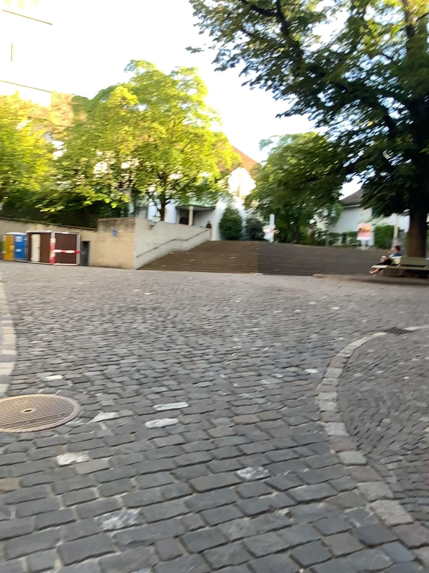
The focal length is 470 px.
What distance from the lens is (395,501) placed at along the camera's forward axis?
97.5 inches

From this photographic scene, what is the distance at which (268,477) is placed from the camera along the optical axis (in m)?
2.67

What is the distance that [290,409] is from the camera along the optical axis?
12.2ft

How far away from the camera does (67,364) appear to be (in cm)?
452

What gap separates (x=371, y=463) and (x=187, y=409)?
1.34 metres

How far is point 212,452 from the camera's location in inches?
115

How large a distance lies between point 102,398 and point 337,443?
1780mm

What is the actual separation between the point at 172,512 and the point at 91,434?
99cm

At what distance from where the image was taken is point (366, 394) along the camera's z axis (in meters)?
4.08

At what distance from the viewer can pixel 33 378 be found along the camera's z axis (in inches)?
162

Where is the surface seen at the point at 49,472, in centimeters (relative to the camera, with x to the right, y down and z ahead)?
(-89, 104, 258)

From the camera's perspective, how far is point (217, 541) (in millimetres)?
2084

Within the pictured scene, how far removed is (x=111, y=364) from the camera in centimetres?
457

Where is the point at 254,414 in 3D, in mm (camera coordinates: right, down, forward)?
(310, 1007, 3578)

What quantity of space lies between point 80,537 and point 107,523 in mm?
138

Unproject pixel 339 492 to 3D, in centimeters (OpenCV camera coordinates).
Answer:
(68, 114, 256)
